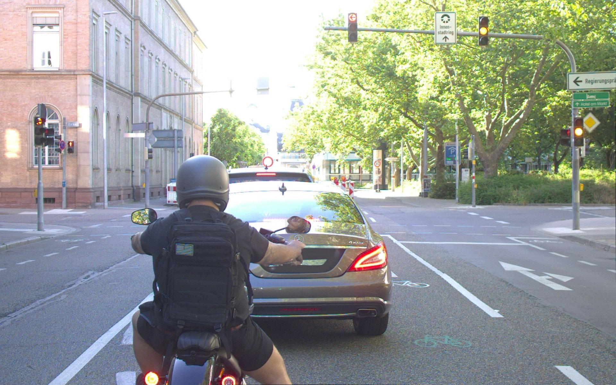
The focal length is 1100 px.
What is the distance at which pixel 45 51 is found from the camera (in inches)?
1915

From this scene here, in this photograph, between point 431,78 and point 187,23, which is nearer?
point 431,78

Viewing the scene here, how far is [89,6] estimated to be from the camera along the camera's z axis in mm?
48236

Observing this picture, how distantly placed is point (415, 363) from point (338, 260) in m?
1.04

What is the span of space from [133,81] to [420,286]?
44240 millimetres

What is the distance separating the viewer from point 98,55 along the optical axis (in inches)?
1901

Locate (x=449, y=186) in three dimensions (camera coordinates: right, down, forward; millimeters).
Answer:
(9369, -113, 71516)

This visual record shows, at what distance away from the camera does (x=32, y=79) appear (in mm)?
48315

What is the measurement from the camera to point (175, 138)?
6475 cm

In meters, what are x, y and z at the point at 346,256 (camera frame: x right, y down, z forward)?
(0.34, 0.57, 9.26)

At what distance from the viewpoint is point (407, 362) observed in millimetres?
9023

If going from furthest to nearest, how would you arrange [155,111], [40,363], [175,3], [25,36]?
[175,3]
[155,111]
[25,36]
[40,363]

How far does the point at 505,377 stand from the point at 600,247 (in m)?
16.7

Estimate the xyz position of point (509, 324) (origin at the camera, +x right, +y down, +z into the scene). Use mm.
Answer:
(2090, 1385, 11257)

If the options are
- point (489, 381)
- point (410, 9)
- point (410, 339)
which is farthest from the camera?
point (410, 9)

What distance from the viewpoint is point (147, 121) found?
6076cm

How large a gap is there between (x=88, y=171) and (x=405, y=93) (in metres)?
27.5

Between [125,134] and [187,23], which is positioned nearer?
[125,134]

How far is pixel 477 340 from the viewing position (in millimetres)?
10196

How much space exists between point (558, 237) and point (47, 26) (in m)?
28.9

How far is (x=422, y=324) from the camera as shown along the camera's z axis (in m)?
11.2

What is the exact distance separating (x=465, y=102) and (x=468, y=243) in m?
32.1

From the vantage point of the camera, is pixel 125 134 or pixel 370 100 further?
pixel 370 100
